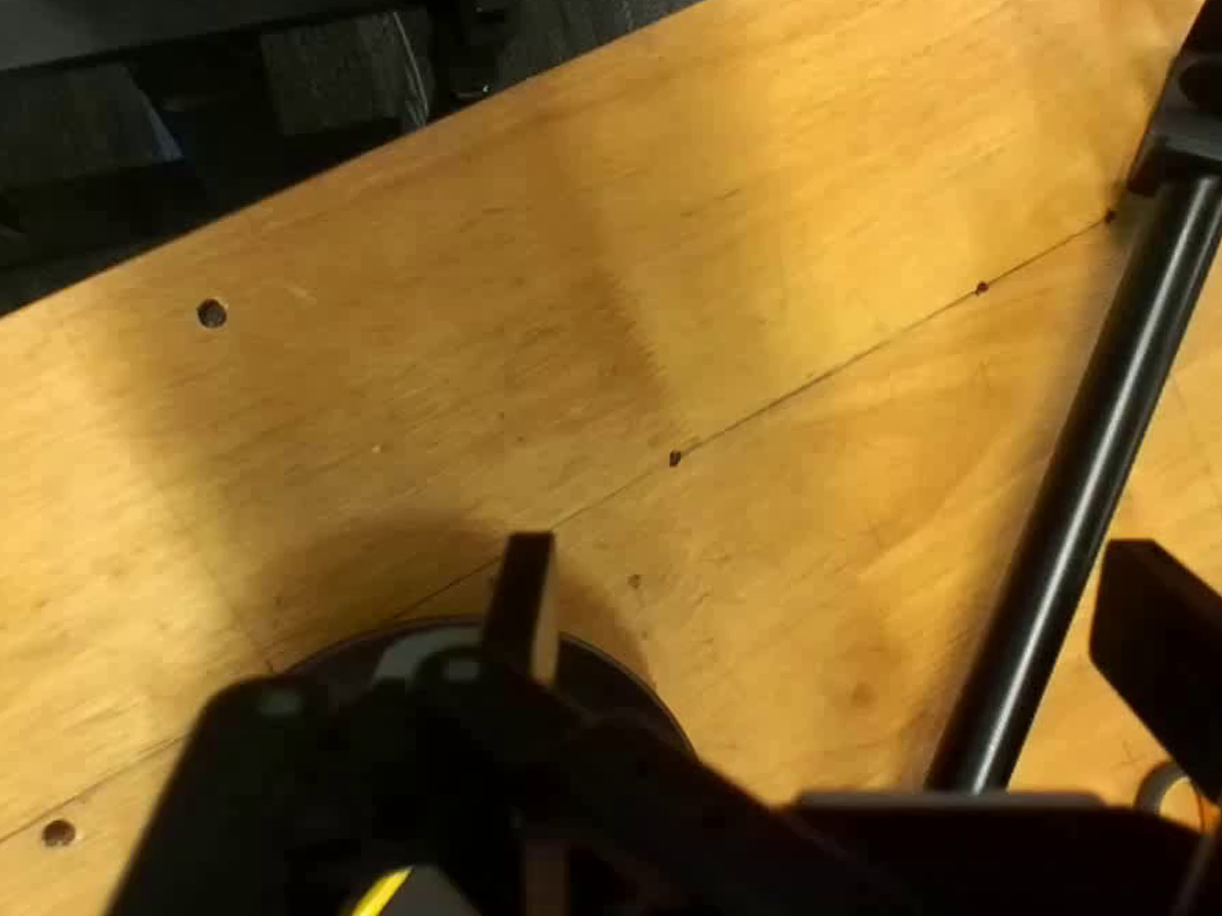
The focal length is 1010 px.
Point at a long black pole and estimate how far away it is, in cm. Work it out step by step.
Position in the image: (1178, 243)
Opposite edges: (1046, 472), (1118, 500)
Size in the image = √((1118 - 1046)² + (500 - 472)²) = 77 px
Real size ≈ 2.7 cm
Distance = focal length · real size / size in the image = 1010 · 2.7 / 77 = 35.4 cm
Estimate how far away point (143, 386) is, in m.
0.325
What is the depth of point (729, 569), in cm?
38.3
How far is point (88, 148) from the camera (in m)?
0.991
